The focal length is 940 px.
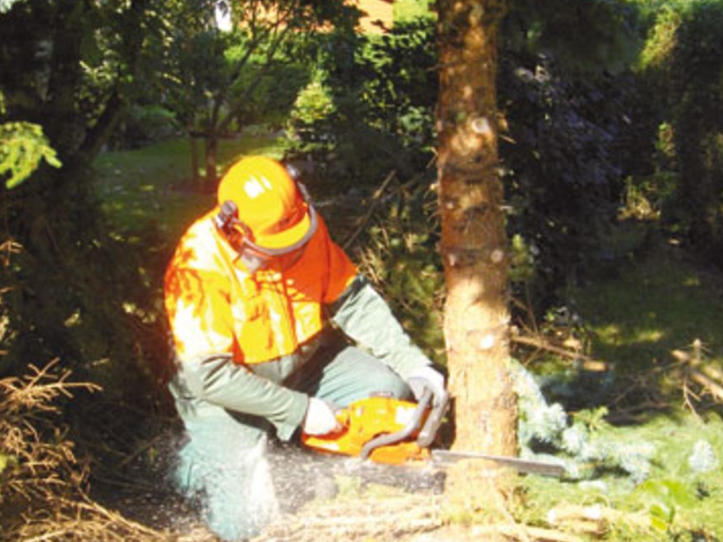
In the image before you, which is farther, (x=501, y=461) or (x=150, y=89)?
(x=150, y=89)

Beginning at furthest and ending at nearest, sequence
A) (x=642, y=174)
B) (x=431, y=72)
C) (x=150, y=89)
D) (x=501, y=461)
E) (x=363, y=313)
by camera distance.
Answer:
(x=642, y=174) > (x=431, y=72) > (x=150, y=89) > (x=363, y=313) > (x=501, y=461)

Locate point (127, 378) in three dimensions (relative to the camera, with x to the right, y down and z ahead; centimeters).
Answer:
(-118, 54, 470)

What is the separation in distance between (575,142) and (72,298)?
3976 mm

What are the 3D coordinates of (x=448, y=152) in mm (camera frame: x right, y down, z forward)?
(339, -462, 3661)

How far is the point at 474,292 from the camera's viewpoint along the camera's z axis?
12.1 feet

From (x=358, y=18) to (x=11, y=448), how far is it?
3486mm

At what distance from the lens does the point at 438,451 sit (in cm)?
366

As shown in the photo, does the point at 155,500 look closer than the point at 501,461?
No

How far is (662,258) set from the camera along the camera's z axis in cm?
1011

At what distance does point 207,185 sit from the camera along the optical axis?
968 centimetres

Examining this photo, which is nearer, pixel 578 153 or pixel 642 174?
pixel 578 153

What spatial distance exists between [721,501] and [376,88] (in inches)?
157

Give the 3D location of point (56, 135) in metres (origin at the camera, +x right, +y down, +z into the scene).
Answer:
(-1.43, -0.64, 4.39)

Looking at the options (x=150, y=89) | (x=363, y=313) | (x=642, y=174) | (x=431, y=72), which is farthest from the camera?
(x=642, y=174)

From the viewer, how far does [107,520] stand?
378 centimetres

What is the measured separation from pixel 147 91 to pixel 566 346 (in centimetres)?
273

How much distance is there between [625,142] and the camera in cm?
964

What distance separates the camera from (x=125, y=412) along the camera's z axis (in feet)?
15.5

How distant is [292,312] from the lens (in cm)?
417

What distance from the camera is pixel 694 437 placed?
4086mm

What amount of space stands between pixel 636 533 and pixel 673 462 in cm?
61

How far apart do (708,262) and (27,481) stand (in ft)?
27.4
